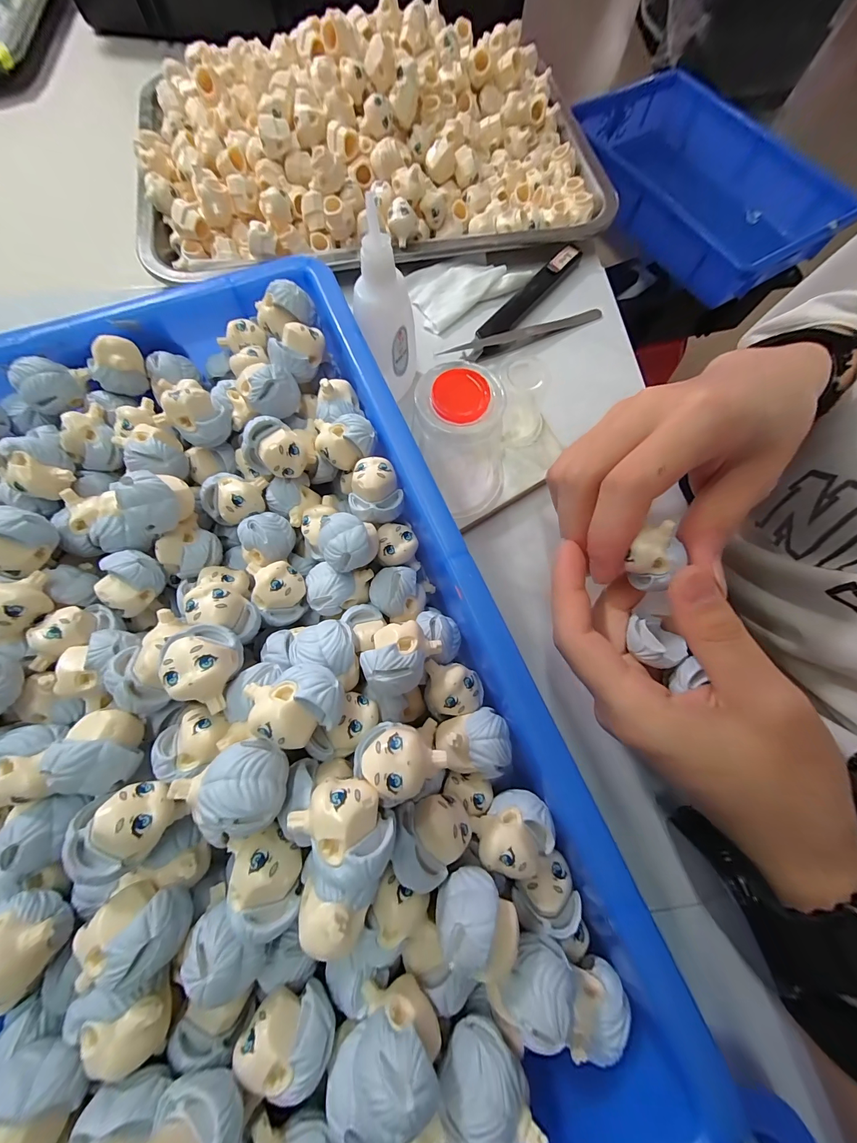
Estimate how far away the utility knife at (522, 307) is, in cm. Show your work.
Edge pixels: (575, 246), (481, 354)
Physical span parallel to the image plane ~ 10.2 cm
Span in the image = sqrt((575 - 481)**2 + (354 - 246)**2) = 143 px
Focal length ~ 360 px
Distance = focal length * physical span / span in the image = 360 * 10.2 / 143 = 25.7 cm
